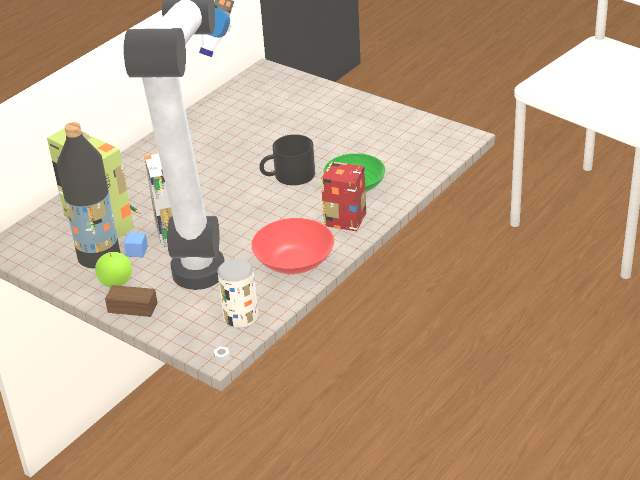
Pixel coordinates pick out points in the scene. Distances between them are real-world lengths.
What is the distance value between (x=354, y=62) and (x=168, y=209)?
2080 millimetres

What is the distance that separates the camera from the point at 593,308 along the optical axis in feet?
10.950

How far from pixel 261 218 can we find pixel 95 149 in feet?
1.313

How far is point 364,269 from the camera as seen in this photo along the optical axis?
352.5cm

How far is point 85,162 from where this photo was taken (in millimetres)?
2353

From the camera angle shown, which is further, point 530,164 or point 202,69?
point 530,164

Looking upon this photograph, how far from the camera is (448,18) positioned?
4.718 m

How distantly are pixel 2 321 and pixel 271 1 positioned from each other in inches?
64.01

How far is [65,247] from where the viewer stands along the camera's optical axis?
2.554m

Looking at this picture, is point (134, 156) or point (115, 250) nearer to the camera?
point (115, 250)

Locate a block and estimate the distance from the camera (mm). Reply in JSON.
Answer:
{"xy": [131, 300], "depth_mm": 2346}

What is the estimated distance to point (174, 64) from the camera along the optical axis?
2030 mm

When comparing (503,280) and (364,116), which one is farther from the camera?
(503,280)

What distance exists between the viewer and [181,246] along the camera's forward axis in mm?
2370

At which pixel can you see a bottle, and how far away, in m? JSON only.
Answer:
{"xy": [86, 198], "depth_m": 2.389}

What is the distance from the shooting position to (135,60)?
6.667 ft

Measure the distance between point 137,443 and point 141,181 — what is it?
0.699 meters

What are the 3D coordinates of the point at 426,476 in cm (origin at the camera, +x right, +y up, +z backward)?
(25.0, -55.6, -289.5)

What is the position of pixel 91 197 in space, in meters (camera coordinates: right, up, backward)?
(-0.444, 0.083, -2.391)
